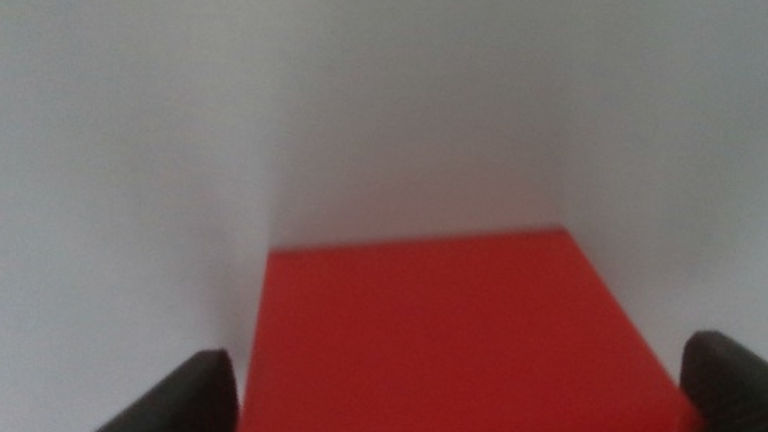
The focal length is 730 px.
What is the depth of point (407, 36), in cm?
11.7
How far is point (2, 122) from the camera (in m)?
0.112
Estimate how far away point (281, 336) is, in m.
0.105
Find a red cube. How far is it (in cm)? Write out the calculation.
Position in the image: (450, 366)
Edges: (251, 366), (659, 366)
Size in pixels = 659 - 251 = 408 px
Physical size ≈ 5.8 cm
Depth = focal length × physical size / size in pixels = 730 × 5.8 / 408 = 10.4 cm
